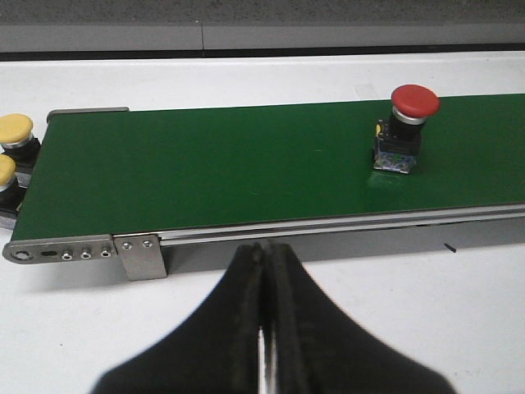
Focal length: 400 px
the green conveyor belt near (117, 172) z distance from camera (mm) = 358
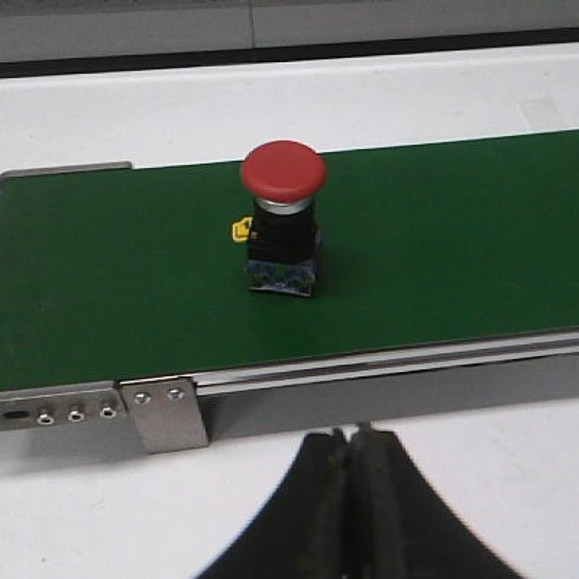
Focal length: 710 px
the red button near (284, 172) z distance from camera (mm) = 324
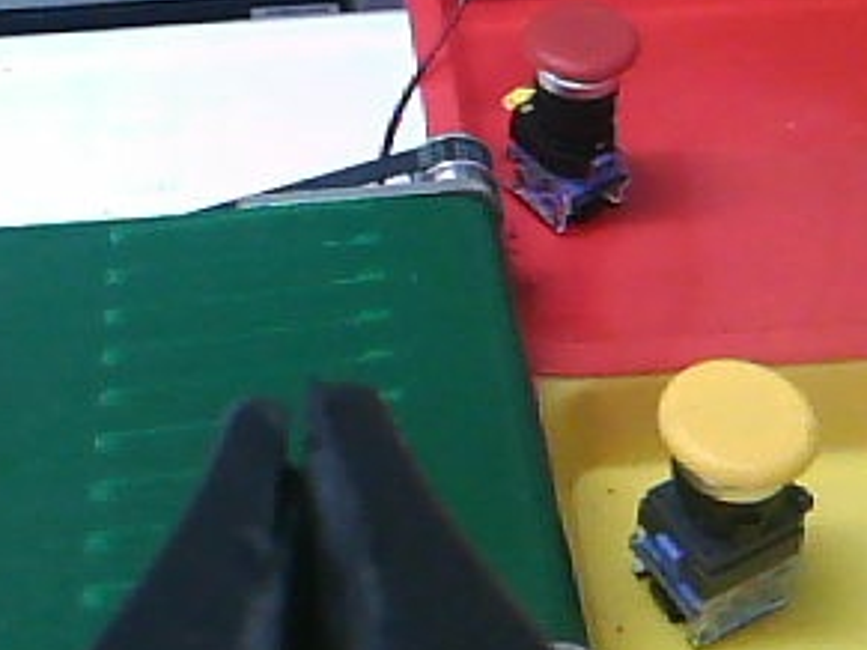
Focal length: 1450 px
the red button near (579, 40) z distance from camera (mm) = 479
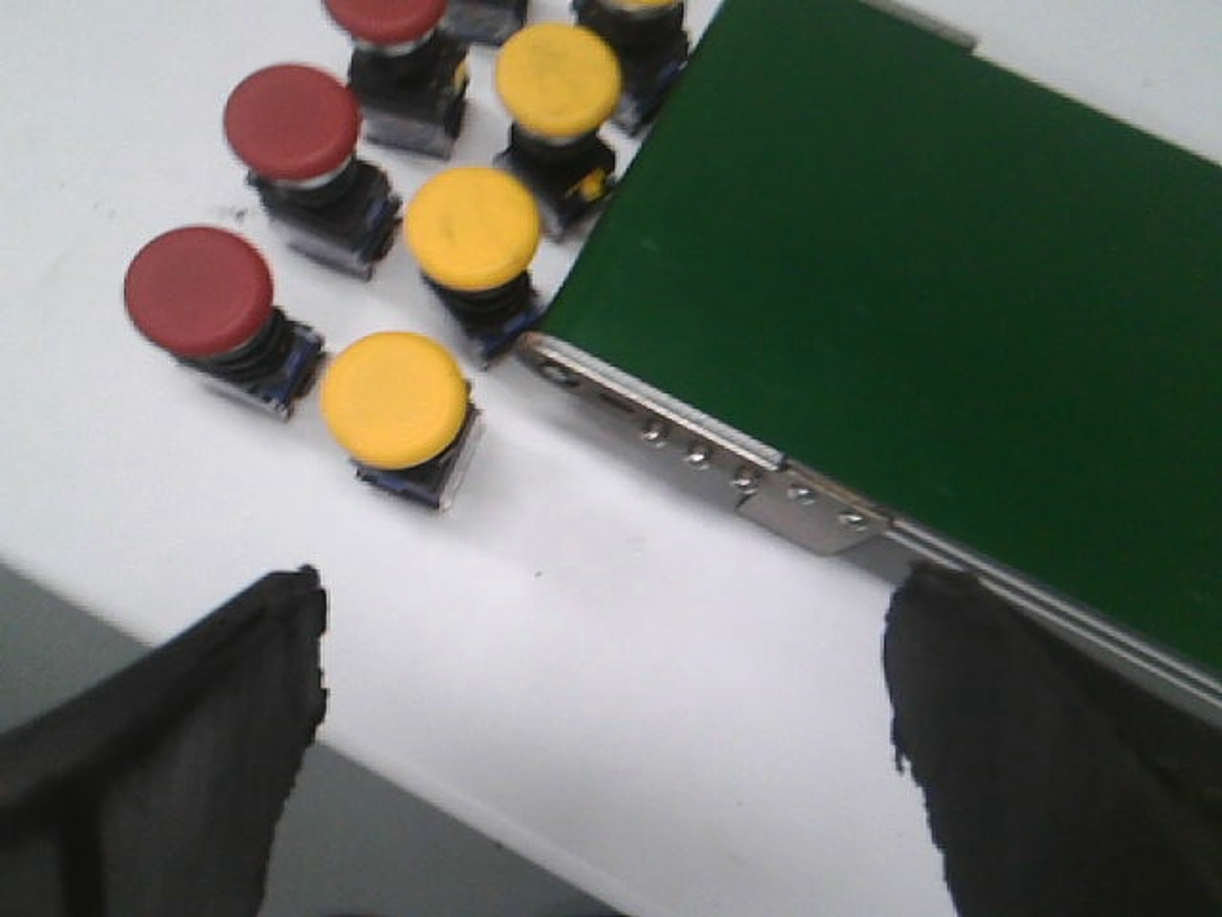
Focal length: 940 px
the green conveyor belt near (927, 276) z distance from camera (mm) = 276
